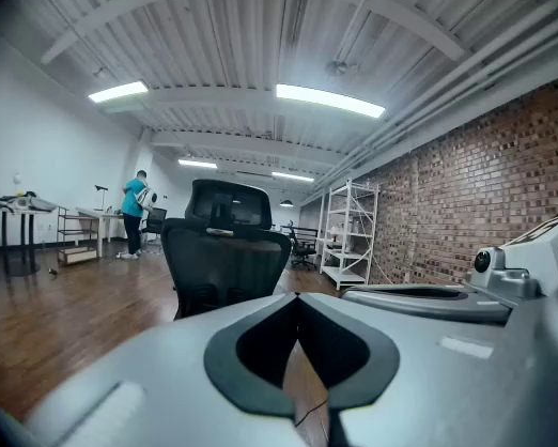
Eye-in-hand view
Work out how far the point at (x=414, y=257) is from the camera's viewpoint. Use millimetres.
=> The point at (x=414, y=257) sits about 1748 millimetres away.
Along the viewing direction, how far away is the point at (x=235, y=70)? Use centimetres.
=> 171.5 centimetres from the camera.
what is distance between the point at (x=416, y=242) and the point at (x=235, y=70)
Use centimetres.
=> I get 349.1 centimetres.
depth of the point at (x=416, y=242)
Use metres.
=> About 1.739 metres.
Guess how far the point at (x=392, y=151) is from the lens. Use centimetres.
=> Depth: 232.1 centimetres.
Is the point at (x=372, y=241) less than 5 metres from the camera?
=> yes
